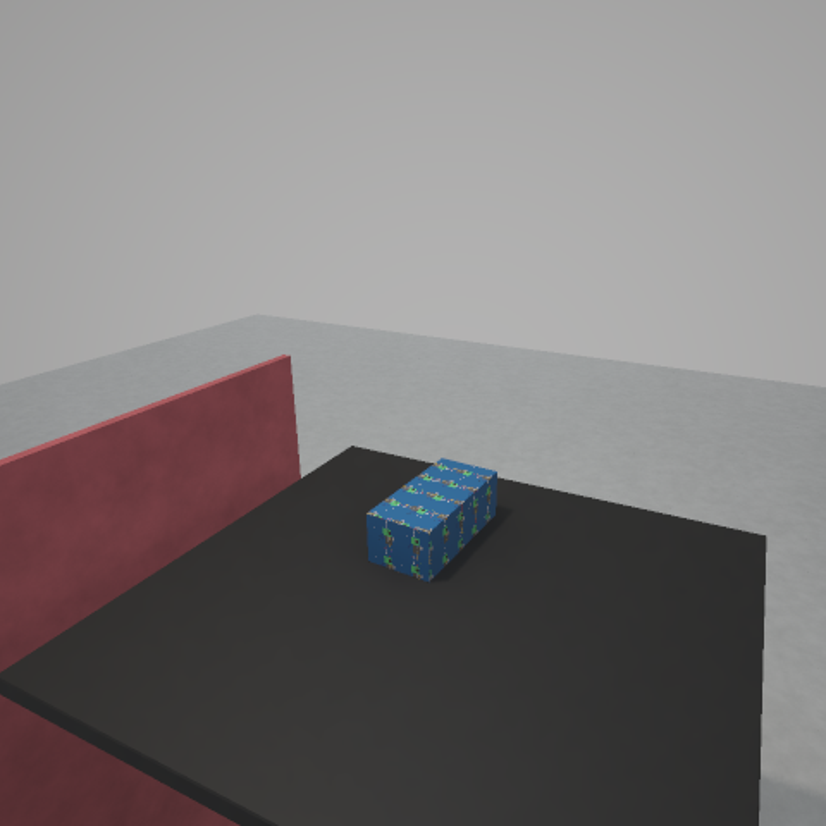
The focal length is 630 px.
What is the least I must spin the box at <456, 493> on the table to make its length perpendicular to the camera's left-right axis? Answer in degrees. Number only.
33

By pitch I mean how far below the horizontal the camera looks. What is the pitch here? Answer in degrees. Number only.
21

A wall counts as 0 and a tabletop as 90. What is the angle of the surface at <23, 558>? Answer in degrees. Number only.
0

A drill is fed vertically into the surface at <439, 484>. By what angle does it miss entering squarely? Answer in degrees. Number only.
0

